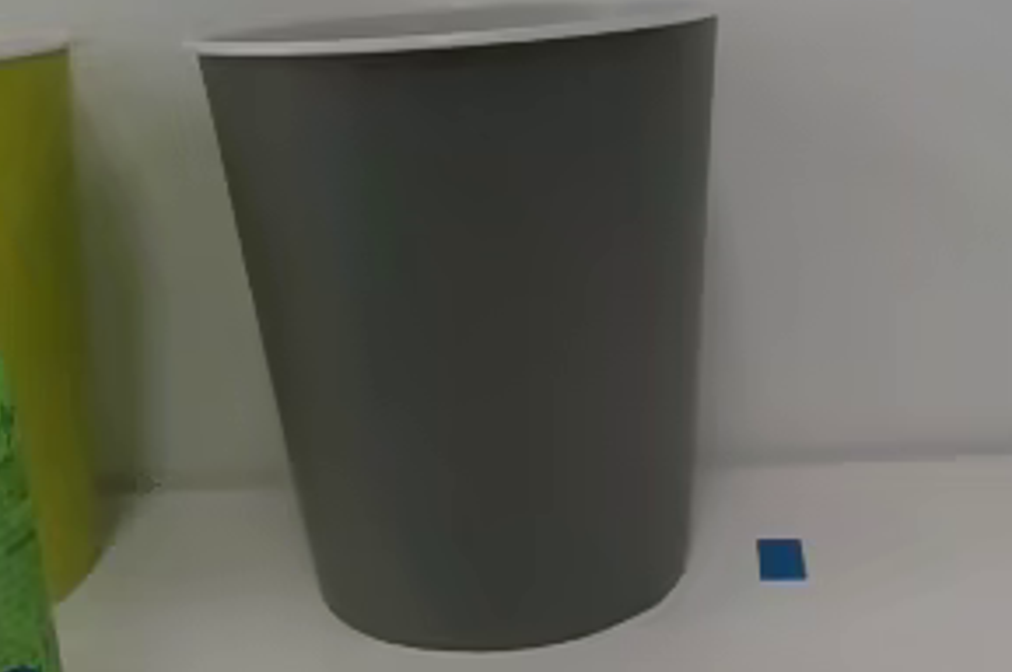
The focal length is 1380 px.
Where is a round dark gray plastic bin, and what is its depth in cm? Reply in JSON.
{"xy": [477, 306], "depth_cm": 46.5}
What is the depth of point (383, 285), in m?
0.47
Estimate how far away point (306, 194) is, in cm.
46.2
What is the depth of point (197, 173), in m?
0.65
